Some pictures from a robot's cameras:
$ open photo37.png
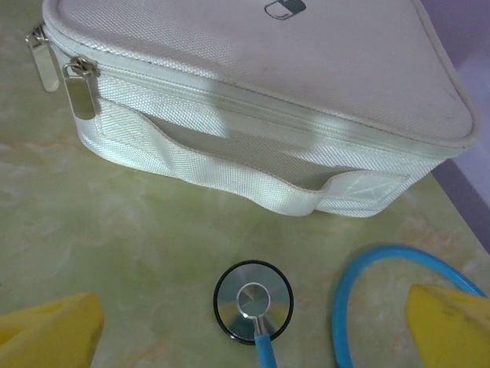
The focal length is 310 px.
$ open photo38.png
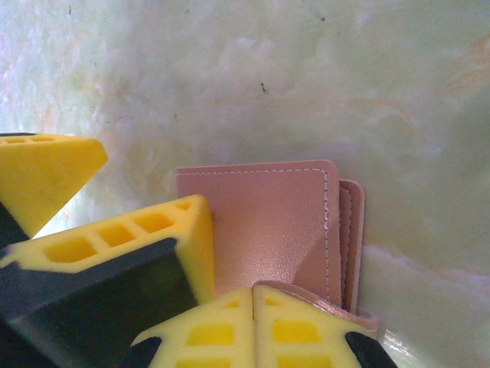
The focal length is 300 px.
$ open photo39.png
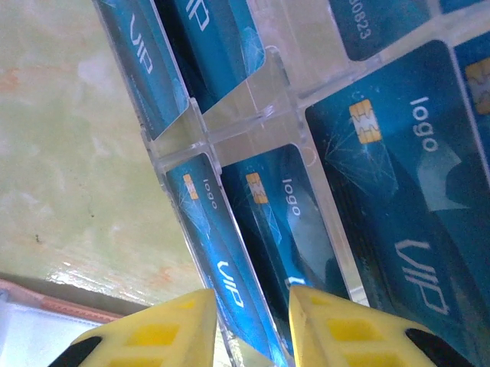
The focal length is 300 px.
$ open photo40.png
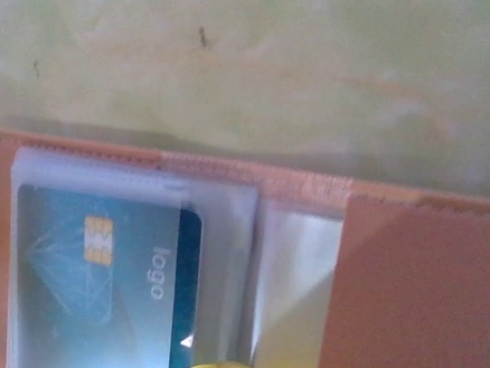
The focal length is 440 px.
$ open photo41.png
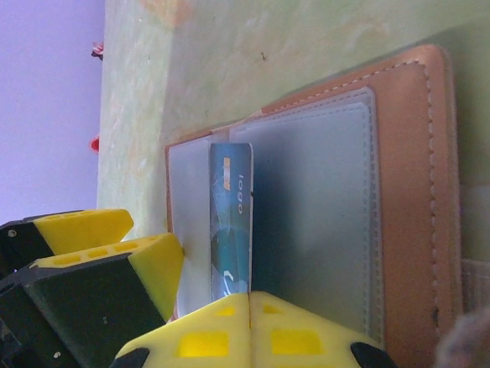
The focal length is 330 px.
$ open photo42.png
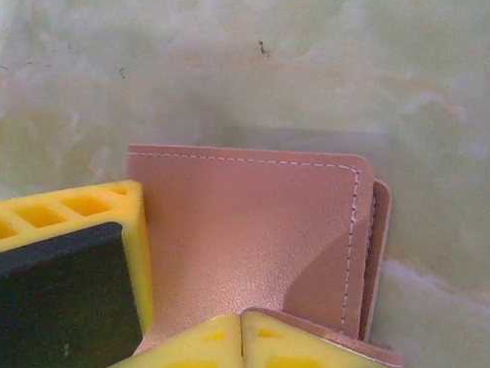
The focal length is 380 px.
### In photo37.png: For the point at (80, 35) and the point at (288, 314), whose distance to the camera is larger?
the point at (288, 314)

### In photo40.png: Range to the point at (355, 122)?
~8.7 centimetres

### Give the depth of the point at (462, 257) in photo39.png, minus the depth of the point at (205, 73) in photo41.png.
-10.4 centimetres

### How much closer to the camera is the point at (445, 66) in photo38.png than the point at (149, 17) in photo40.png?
2.6 centimetres

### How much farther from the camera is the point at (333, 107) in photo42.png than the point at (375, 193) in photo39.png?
2.1 centimetres

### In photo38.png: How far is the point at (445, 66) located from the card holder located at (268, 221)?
~6.7 centimetres

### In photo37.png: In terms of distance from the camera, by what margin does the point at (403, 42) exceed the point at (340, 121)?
~6.3 centimetres

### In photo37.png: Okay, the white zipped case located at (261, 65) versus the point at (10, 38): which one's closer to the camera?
the white zipped case located at (261, 65)

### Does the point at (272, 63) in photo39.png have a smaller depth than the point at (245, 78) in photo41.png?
yes

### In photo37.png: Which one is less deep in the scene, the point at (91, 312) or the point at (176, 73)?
the point at (91, 312)

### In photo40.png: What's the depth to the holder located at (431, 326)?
~8.2 centimetres

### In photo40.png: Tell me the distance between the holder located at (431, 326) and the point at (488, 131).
~3.6 centimetres

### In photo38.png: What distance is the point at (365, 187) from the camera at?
~9.3 centimetres

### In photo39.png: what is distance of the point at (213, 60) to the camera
~9.6 centimetres

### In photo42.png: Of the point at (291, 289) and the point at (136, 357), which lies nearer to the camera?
the point at (136, 357)

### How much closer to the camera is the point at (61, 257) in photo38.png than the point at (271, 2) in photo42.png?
3.3 centimetres

